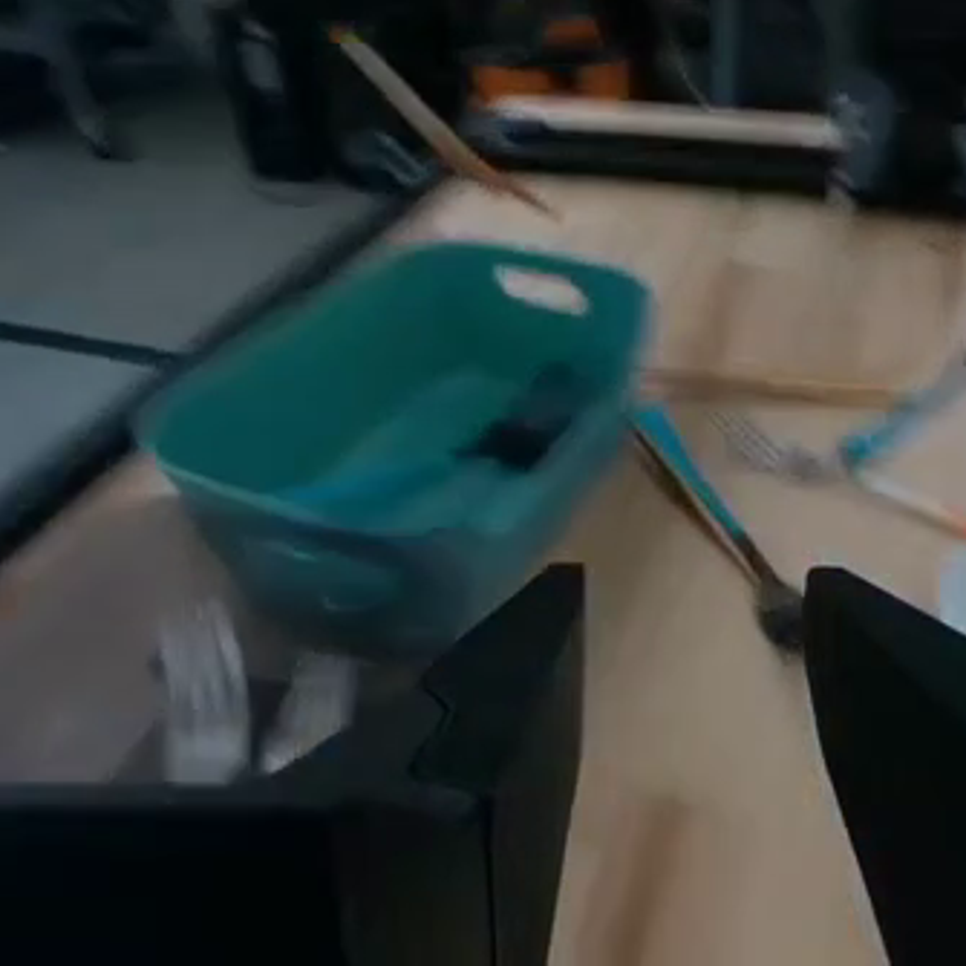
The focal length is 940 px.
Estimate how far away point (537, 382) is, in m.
0.483
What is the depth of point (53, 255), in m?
2.697
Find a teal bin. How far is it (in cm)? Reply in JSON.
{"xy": [402, 448], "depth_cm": 45.8}
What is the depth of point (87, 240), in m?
2.765
